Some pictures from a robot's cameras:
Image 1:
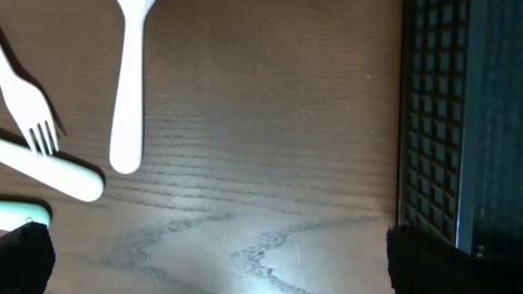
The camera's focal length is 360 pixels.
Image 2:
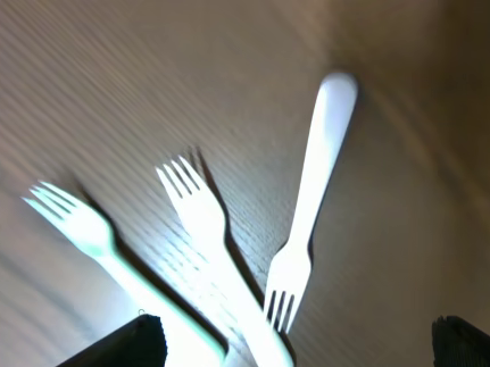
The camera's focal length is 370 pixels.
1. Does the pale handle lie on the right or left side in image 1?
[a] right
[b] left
b
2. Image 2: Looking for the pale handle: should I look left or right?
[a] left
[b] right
b
